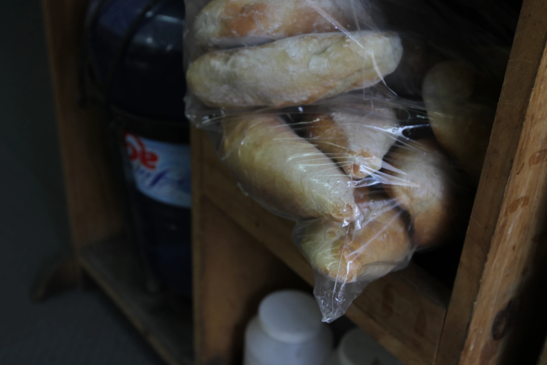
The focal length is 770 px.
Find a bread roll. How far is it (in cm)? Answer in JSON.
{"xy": [294, 69], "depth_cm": 54.1}
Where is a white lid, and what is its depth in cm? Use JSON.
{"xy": [290, 316], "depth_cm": 79.4}
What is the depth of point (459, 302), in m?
0.535
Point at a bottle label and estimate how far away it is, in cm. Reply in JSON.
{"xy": [161, 169], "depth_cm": 86.6}
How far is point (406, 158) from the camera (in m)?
0.537
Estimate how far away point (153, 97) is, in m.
0.821
